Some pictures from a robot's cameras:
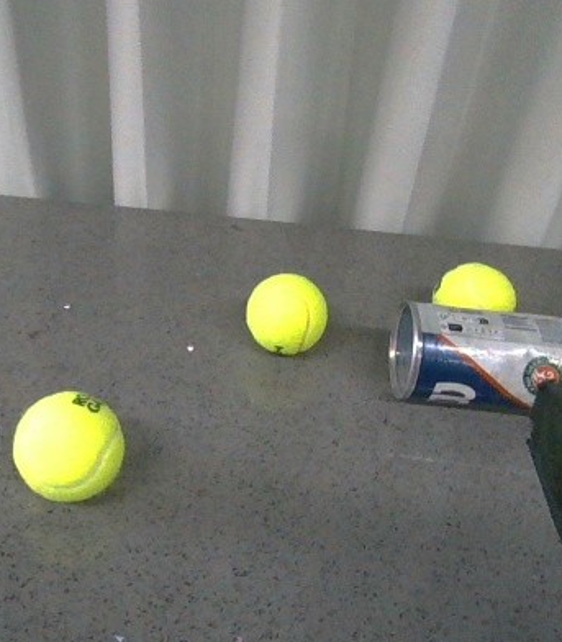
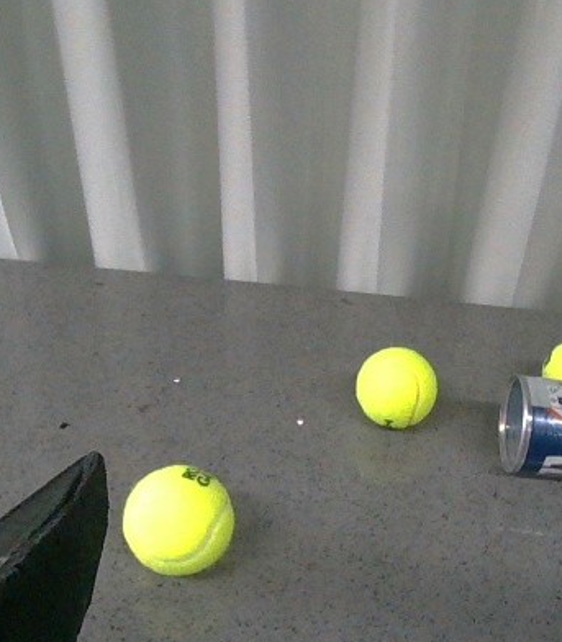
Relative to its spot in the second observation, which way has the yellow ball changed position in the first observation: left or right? Left
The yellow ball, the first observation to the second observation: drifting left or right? Right
